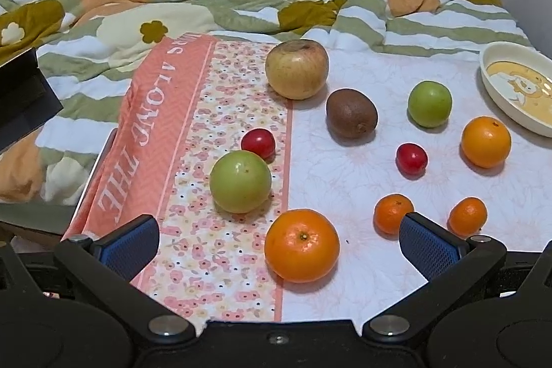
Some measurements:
- With col = int(2 * x / width), which index would the cream plate at pixel (537, 93) get, column 1 or column 0?
= column 1
- Is the cream plate at pixel (537, 93) farther from the right or left edge of the photo?
= left
